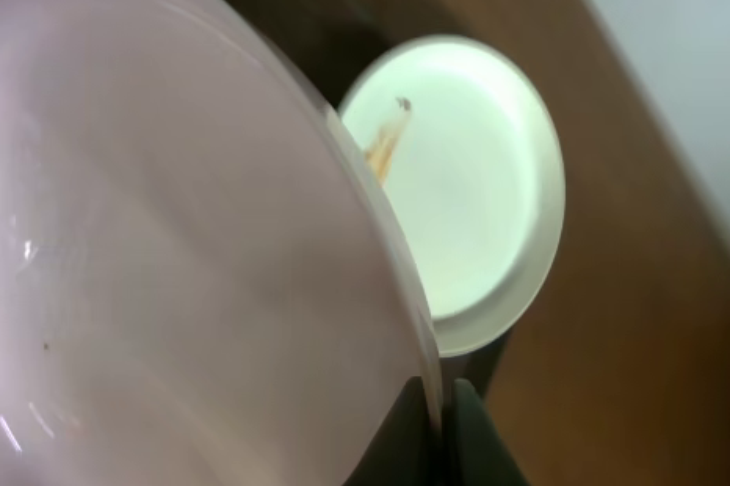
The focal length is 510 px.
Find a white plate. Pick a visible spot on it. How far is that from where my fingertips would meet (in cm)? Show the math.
Where the fingertips would meet: at (436, 404), depth ≈ 9.5 cm
White plate: at (444, 110), depth ≈ 32.1 cm
Forward = object depth − fingertip depth = 32.1 − 9.5 = 22.6 cm
Right of the fingertips ≈ 0.5 cm
Down from the fingertips ≈ -10.2 cm
Straight-line distance = √(forward² + right² + down²) = √(22.6² + 0.5² + (-10.2)²) = 24.8 cm
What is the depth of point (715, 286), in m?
0.672
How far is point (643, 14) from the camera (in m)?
0.467
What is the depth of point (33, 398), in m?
0.129
